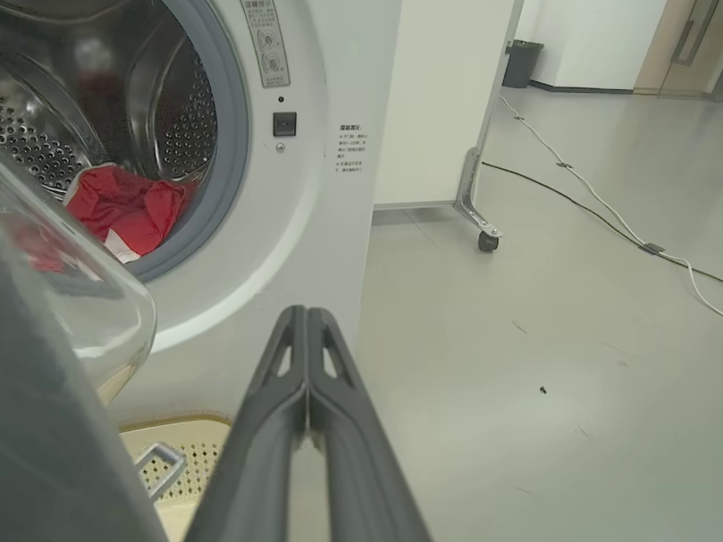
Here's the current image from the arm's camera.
What's the camera's distance to the spot at column 486, row 162? (in centimetres) Roughly is fine. Answer in a sentence.
Answer:
The depth is 177 centimeters.
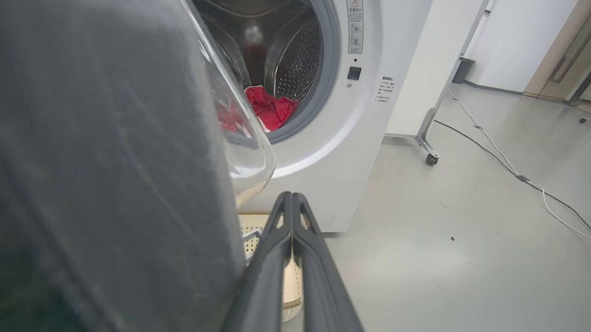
What's the camera's distance to the spot at column 283, row 174? (in centimetres) Roughly is fine. Answer in a sentence.
Answer:
The depth is 51 centimeters.
